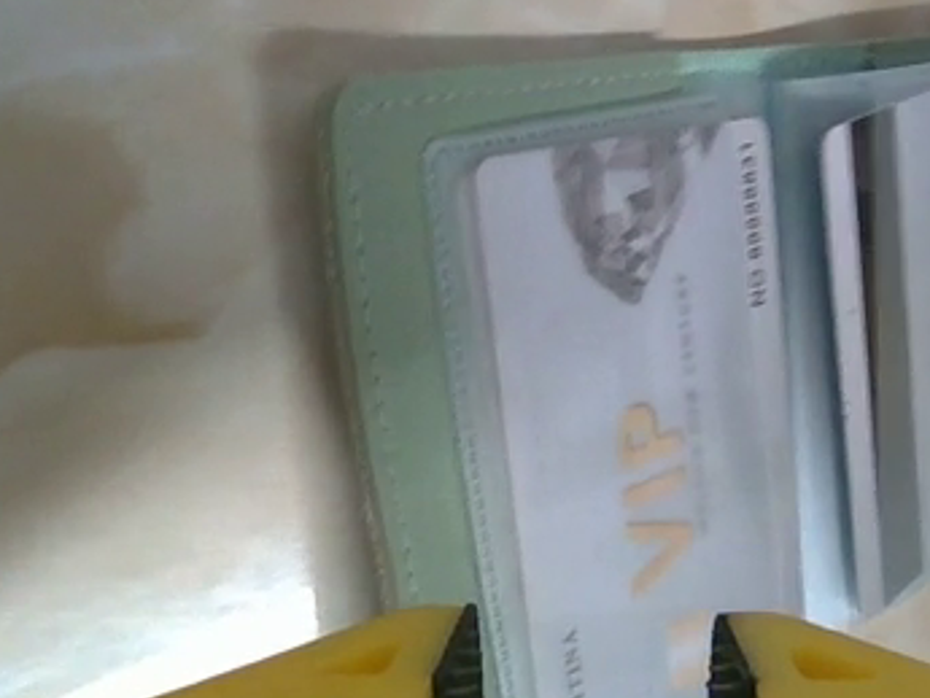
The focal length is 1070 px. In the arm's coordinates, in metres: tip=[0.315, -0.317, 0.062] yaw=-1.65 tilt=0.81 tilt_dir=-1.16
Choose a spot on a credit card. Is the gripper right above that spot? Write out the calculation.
Credit card: pixel (626, 265)
Going straight down, the gripper lands at: (336, 524)
Gap right in the image ~ 0.039 m
Gap up in the image ~ 0.029 m
Image right, in the arm's axes = (cos(yaw), sin(yaw)) = (cos(-1.65), sin(-1.65)) = (-0.079, -0.997)
Image up, in the arm's axes = (-sin(yaw), cos(yaw)) = (0.997, -0.079)
Move = gap right * image right + gap up * image up = 0.039 * (-0.079, -0.997) + 0.029 * (0.997, -0.079) = (0.026, -0.041) m
New position = tip + move = (0.315, -0.317) + (0.026, -0.041) = (0.341, -0.358) m
Distance to move = sqrt(0.026**2 + (-0.041)**2) = 0.049 m
Lined up (within 0.02 m)? 0.049 >= 0.02, so no
